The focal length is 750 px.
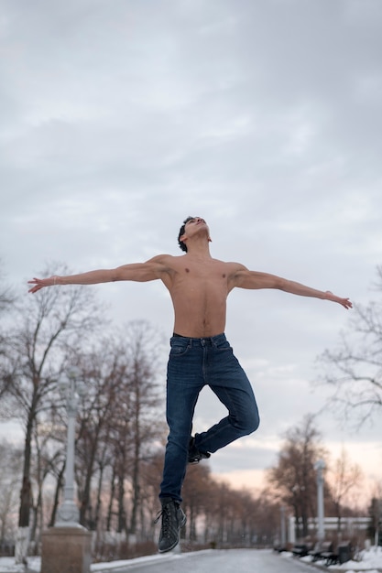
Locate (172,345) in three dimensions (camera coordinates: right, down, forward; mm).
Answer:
(-123, 396, 5039)

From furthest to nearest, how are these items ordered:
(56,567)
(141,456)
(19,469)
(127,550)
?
(19,469)
(141,456)
(127,550)
(56,567)

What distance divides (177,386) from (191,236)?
113cm

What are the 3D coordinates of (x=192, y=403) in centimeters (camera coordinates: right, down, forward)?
(1, 77, 494)

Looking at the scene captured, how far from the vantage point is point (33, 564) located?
3047 cm

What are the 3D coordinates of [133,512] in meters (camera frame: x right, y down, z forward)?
(-3.22, 12.58, 41.94)

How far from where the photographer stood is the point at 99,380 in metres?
40.0

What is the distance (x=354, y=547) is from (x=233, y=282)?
1119 inches

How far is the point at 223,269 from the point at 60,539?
19.5 metres

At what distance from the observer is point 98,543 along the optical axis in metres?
38.3

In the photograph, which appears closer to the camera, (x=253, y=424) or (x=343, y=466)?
(x=253, y=424)

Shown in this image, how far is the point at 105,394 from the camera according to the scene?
131 ft

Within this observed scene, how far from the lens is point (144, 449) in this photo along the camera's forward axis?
1689 inches

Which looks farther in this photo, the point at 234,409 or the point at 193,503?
the point at 193,503

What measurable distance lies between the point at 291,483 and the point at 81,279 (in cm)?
7097

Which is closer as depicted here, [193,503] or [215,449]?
[215,449]

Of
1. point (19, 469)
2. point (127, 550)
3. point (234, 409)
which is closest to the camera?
point (234, 409)

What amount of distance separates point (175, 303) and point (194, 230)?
1.92ft

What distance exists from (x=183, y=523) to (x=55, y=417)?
139ft

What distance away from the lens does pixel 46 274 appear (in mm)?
34719

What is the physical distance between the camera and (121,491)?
44344mm

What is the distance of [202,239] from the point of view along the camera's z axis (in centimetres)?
541

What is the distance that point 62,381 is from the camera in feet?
78.9
